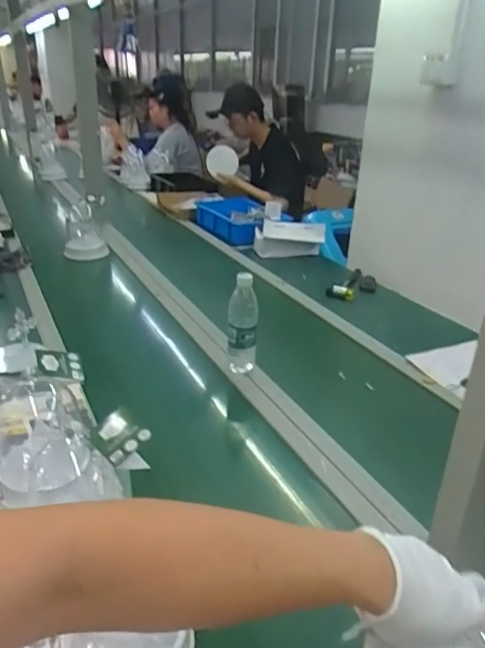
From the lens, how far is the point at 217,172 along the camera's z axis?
2.678m

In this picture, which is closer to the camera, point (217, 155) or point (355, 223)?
point (355, 223)

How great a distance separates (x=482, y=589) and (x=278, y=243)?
1.521 m

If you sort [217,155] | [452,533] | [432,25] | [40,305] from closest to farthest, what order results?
[452,533], [432,25], [40,305], [217,155]

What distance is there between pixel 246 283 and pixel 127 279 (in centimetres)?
89.5

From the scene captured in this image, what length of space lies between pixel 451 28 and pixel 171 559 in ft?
5.190

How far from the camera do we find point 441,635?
39.4 centimetres

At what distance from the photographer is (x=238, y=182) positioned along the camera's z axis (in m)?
2.669

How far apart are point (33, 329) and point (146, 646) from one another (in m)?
0.778

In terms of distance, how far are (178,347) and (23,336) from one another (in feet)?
2.625

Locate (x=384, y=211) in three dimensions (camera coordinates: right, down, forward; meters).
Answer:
(0.502, -0.398, 1.795)

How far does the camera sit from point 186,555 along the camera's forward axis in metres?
0.305

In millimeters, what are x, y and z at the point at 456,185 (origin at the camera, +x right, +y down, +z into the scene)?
(730, -472, 1734)

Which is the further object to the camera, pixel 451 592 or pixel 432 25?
pixel 432 25

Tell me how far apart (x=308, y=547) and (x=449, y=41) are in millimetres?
1484

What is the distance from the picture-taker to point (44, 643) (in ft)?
1.954

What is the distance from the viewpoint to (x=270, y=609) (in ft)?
1.113

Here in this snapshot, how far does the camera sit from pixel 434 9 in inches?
55.00

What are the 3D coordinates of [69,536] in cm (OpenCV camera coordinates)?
(-9.8, 12.0, 28.7)

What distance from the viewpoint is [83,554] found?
284mm

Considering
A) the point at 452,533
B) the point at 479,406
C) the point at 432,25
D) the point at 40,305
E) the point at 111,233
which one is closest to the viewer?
the point at 479,406

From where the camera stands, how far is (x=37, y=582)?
0.271 metres
